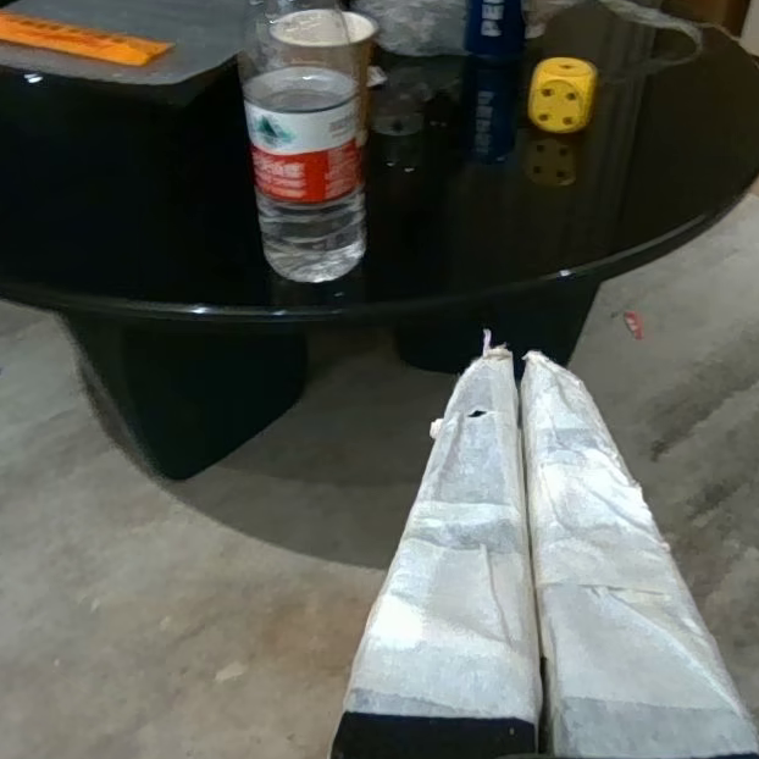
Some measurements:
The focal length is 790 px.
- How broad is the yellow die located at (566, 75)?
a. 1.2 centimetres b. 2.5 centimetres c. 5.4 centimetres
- c
